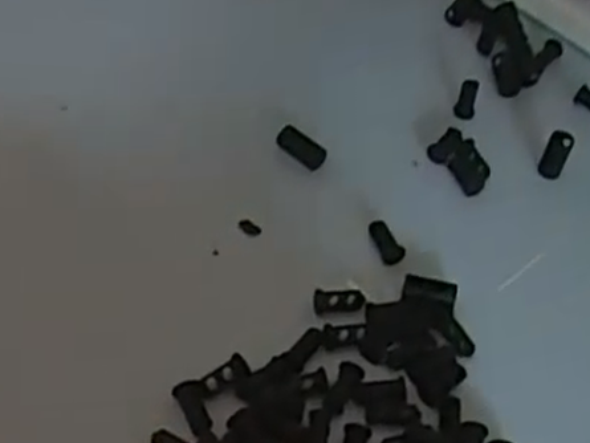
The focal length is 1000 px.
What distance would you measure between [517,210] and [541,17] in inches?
3.95

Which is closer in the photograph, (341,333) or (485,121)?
(341,333)

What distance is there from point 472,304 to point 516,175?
6.4 cm

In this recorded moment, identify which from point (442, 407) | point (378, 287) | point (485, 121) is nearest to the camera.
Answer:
point (442, 407)

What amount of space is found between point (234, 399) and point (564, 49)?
209 millimetres

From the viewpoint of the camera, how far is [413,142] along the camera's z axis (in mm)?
376

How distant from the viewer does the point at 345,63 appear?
0.395 m

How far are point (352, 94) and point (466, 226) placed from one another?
0.232ft

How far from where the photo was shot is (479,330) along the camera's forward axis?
32.4cm

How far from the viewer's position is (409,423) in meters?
0.302

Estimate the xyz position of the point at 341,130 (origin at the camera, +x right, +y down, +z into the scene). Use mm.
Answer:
(18, -34, 381)

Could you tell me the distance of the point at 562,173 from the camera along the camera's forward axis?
37.0 cm

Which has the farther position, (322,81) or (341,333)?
(322,81)

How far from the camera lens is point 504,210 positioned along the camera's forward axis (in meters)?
0.361

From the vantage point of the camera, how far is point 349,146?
0.376 meters

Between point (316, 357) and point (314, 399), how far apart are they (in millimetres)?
15

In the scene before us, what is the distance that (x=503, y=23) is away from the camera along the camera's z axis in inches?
16.36

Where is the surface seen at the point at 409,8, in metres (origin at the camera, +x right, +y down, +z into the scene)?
(0.048, -0.089, 0.419)

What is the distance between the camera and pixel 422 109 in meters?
0.385

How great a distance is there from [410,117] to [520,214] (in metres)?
0.057

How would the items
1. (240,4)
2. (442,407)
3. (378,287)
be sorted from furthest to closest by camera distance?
1. (240,4)
2. (378,287)
3. (442,407)

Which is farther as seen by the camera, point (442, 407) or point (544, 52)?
point (544, 52)

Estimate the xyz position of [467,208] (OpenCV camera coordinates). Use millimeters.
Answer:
(62, -5, 361)
